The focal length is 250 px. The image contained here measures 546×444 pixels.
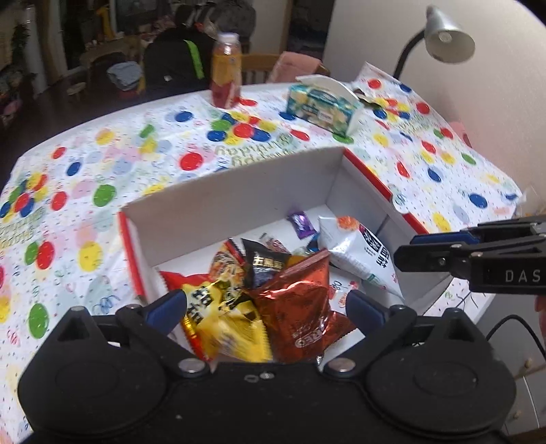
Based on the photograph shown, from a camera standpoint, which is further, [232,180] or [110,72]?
[110,72]

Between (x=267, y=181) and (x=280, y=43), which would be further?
(x=280, y=43)

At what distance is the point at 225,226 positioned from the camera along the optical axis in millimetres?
309

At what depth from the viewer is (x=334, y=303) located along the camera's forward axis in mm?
255

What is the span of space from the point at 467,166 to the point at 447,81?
1.268 ft

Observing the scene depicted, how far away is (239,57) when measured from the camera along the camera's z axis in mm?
463

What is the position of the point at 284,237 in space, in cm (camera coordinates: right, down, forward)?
(2.2, 0.7, 34.3)

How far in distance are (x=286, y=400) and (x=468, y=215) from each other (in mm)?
578

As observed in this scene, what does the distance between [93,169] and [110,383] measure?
0.479 meters

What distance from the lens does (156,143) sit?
44.3cm

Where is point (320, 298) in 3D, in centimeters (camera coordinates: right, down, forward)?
(4.2, 5.4, 19.8)

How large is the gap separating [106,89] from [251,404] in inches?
130.11

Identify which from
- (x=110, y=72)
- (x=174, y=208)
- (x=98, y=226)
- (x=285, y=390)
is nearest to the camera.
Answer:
(x=285, y=390)

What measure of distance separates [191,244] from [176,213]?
0.191ft

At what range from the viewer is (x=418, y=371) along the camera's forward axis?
0.051m

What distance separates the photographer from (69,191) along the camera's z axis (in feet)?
1.155

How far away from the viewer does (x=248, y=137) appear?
478 mm

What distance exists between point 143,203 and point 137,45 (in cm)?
371.2

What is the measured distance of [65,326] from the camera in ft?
0.219

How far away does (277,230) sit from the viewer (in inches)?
13.74

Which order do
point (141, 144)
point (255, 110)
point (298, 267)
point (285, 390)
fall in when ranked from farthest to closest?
point (255, 110) → point (141, 144) → point (298, 267) → point (285, 390)

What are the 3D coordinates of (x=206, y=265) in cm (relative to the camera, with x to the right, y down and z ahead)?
(-7.5, 4.1, 30.4)

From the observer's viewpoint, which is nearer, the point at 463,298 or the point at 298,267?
the point at 298,267
